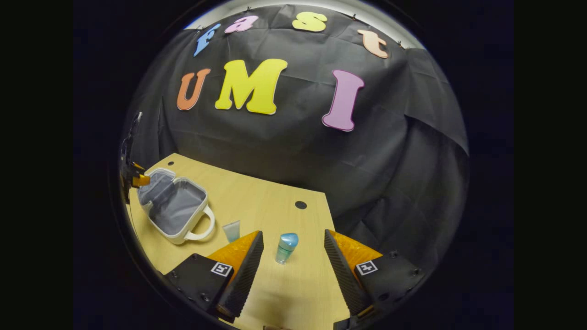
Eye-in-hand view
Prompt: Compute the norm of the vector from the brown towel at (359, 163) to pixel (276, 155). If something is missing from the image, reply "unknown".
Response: unknown

Prompt: Point to the blue-capped bottle. If something is missing from the image, reply "unknown".
Response: (286, 247)

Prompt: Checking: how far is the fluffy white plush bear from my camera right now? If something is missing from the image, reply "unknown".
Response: unknown

